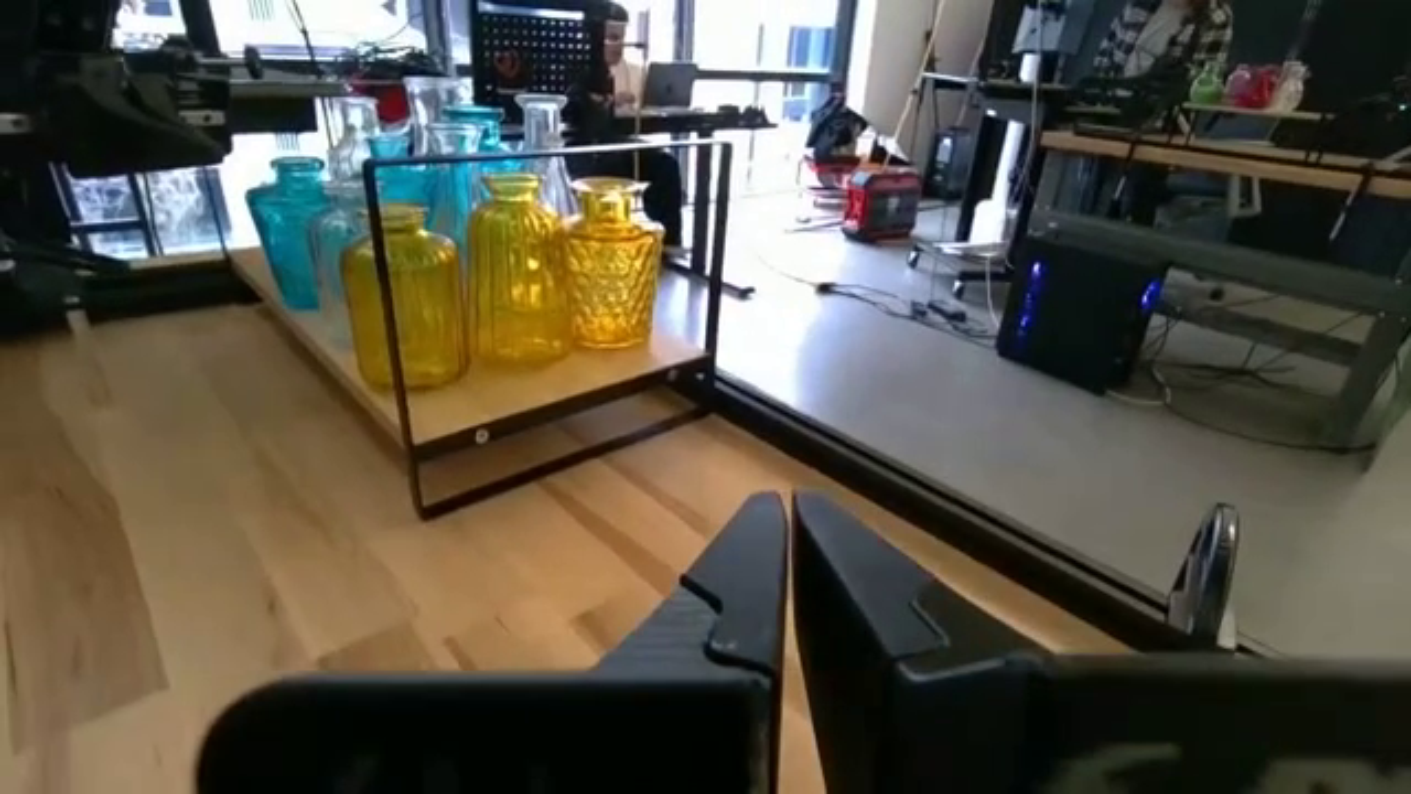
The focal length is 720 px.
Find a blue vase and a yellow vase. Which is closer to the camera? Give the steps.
Blue vase: at (287, 201), depth ≈ 47.4 cm
Yellow vase: at (516, 245), depth ≈ 41.1 cm
Compare the depths: 41.1 < 47.4
Closer: yellow vase
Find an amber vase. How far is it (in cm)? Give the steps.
Location: (609, 243)
Edges: (614, 179), (614, 347)
Size in the image = 347 − 179 = 168 px
Real size ≈ 10.6 cm
Depth = focal length × real size ÷ size in the image = 720 × 10.6 ÷ 168 = 45.4 cm
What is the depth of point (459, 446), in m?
0.368
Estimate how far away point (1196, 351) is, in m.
3.060
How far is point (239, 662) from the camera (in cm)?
28.1
